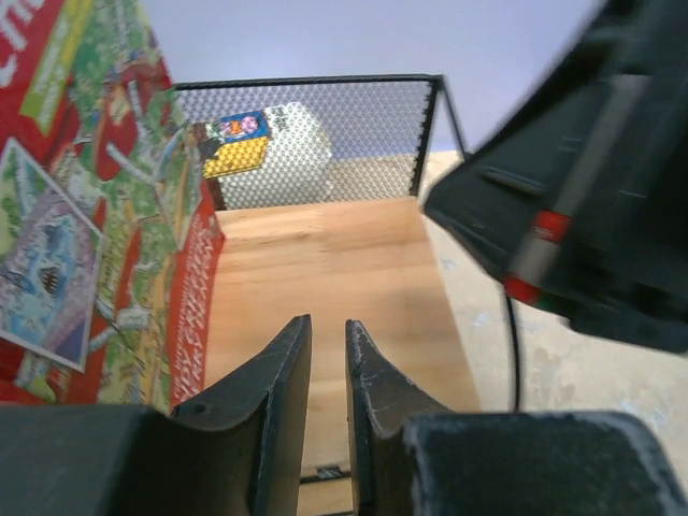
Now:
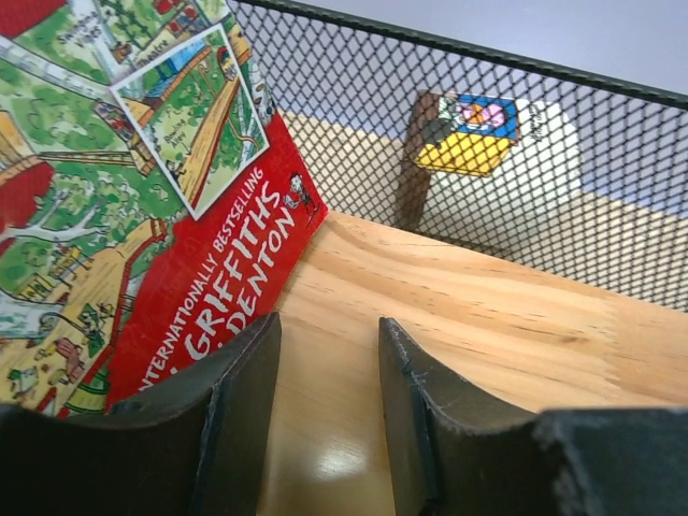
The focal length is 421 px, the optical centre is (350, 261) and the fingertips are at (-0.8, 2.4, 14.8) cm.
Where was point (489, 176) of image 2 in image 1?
[261, 167]
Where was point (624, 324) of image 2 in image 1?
[328, 218]
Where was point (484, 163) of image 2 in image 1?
[253, 159]
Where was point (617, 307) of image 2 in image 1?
[323, 211]
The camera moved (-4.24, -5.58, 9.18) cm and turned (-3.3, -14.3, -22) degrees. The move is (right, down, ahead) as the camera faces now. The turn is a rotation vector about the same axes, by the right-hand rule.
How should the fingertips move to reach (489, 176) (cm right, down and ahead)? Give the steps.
In image 1: (261, 167)
Lens distortion: small
Without the rotation = (261, 167) rotated by (3.3, 14.3, 22) degrees = (411, 136)
Shift in x = 411 − 489 = -78 px
Pixels from centre = 411 − 350 = 61 px
Depth = (focal length × move right − pixels from centre × move ahead) / shift = (421 × (-4.24) − 61 × 9.18) / (-78) = (-1785.04 − 559.98) / (-78) = -2345.02 / (-78) = 30.1 cm
Right of the camera = (x − centre x) × depth / focal length = (489 − 350) × 30.1 / 421 = 9.9 cm
Down from the camera = (y − centre y) × depth / focal length = (176 − 261) × 30.1 / 421 = -6.1 cm
Offset = (right, down, depth) − fingertips = (9.9, -6.1, 30.1) − (-0.8, 2.4, 14.8) = (10.7, -8.5, 15.3) cm
Between the fingers? no
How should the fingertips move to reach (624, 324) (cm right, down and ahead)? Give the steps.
In image 1: (328, 218)
Lens distortion: small
Without the rotation = (328, 218) rotated by (3.3, 14.3, 22) degrees = (455, 208)
Shift in x = 455 − 624 = -169 px
Pixels from centre = 455 − 350 = 105 px
Depth = (focal length × move right − pixels from centre × move ahead) / shift = (421 × (-4.24) − 105 × 9.18) / (-169) = (-1785.04 − 963.9) / (-169) = -2748.94 / (-169) = 16.3 cm
Right of the camera = (x − centre x) × depth / focal length = (624 − 350) × 16.3 / 421 = 10.6 cm
Down from the camera = (y − centre y) × depth / focal length = (324 − 261) × 16.3 / 421 = 2.4 cm
Offset = (right, down, depth) − fingertips = (10.6, 2.4, 16.3) − (-0.8, 2.4, 14.8) = (11.4, 0.0, 1.5) cm
Between the fingers? no
